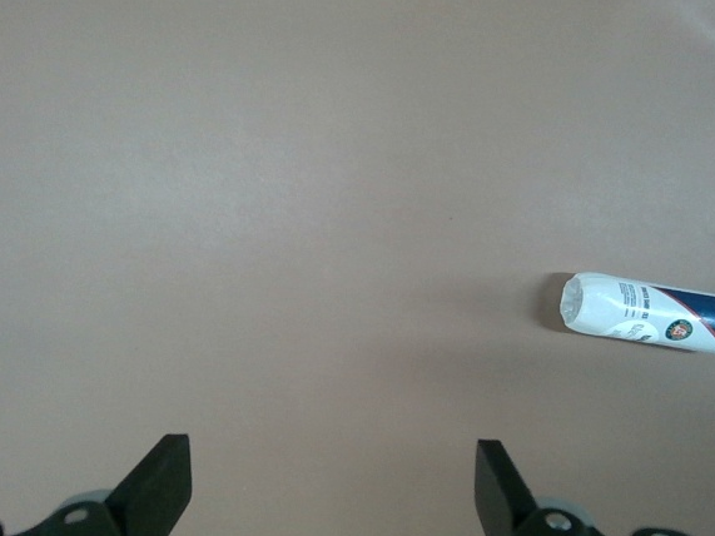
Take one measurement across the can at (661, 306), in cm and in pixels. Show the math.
Real size ≈ 6.9 cm
Edges: (656, 343), (665, 286)
Size in the image = sqrt((665 - 656)^2 + (343 - 286)^2) = 58 px
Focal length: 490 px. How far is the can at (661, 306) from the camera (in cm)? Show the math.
Distance = focal length * real size / size in the image = 490 * 6.9 / 58 = 58.3 cm
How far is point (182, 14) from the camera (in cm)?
59.0
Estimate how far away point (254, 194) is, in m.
0.612
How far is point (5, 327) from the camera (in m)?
0.620
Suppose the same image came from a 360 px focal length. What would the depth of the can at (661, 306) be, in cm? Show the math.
Distance = focal length * real size / size in the image = 360 * 6.9 / 58 = 42.8 cm
